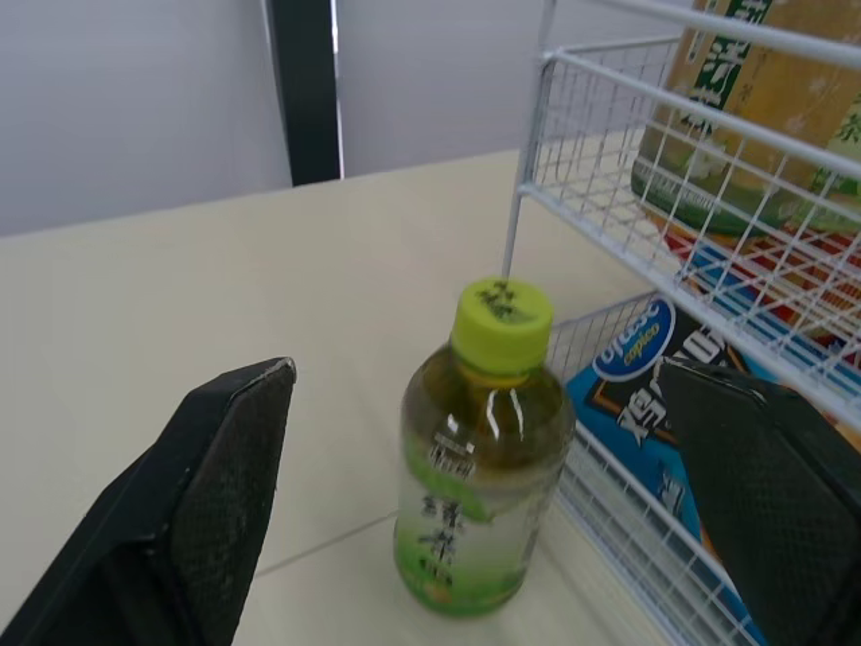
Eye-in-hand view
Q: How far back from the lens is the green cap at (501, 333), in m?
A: That's 0.155 metres.
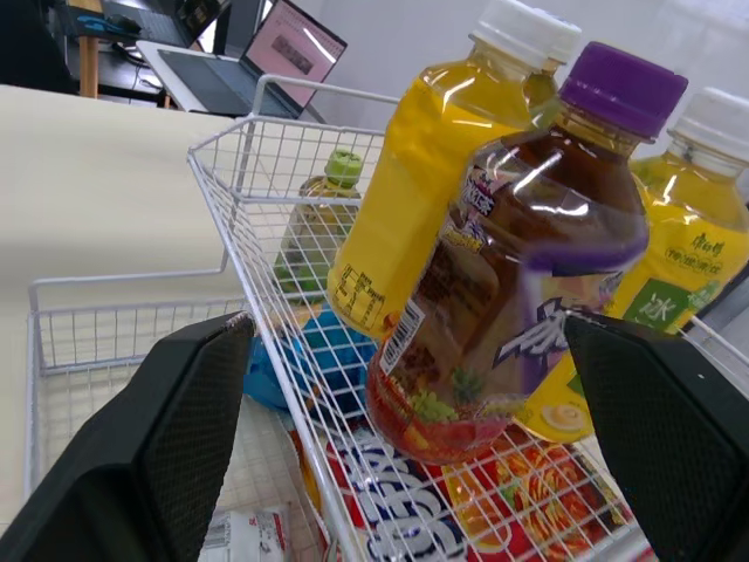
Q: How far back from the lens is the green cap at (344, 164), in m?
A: That's 0.364 metres.
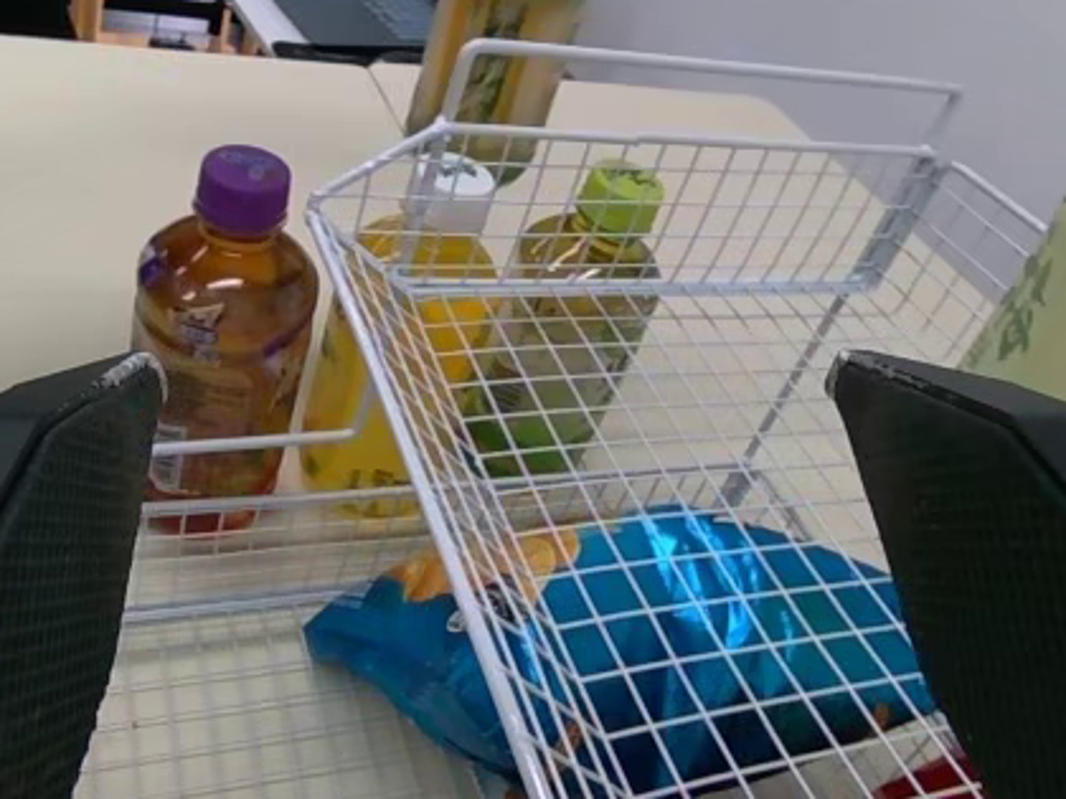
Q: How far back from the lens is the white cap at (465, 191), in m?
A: That's 0.322 metres.
